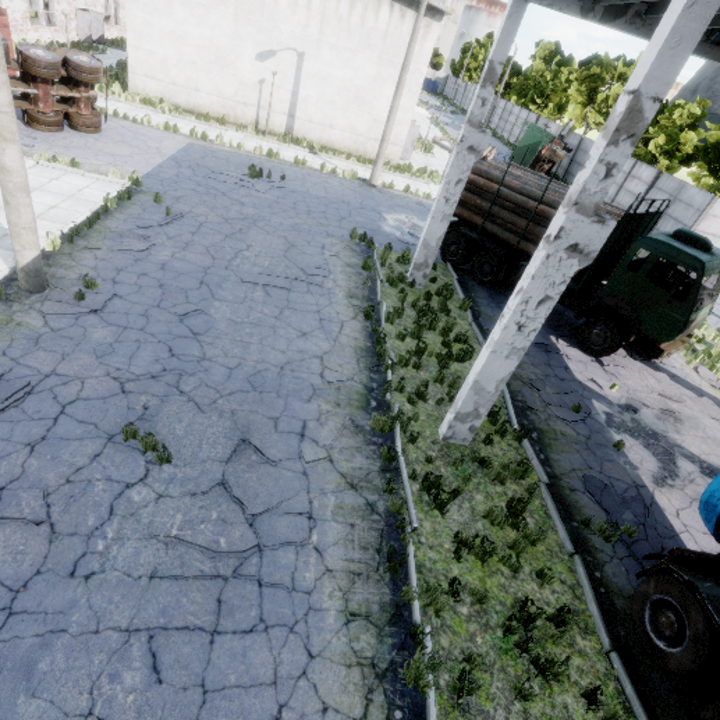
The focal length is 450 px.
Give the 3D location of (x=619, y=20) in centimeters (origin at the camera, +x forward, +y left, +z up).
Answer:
(1106, -606, 800)

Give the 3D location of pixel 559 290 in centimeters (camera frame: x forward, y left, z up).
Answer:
(734, -315, 110)

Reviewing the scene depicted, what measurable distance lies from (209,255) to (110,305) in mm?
3836

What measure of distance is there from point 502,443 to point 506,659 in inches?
174

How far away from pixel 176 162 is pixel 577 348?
1729 cm

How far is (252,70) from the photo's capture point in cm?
2510

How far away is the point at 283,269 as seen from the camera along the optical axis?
13514 mm

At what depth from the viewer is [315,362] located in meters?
10.2

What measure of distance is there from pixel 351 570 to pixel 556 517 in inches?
163

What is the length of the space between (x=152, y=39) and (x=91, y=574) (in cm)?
2867

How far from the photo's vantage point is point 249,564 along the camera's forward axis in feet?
20.0

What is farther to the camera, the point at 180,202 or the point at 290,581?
the point at 180,202

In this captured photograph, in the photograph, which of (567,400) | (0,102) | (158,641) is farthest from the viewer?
(567,400)

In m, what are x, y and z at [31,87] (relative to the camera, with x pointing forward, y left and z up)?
(16.72, 12.80, 10.60)

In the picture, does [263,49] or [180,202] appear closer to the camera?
[180,202]

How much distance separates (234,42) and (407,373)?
23621 millimetres

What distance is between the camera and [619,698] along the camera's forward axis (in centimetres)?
618

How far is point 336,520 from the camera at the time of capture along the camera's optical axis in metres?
7.10

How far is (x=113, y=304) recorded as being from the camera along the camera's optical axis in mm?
9894

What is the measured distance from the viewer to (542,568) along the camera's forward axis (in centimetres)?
721

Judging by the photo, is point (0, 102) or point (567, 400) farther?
point (567, 400)

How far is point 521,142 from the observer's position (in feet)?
128

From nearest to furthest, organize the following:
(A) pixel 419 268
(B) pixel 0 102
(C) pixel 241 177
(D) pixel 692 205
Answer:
(B) pixel 0 102 < (A) pixel 419 268 < (C) pixel 241 177 < (D) pixel 692 205
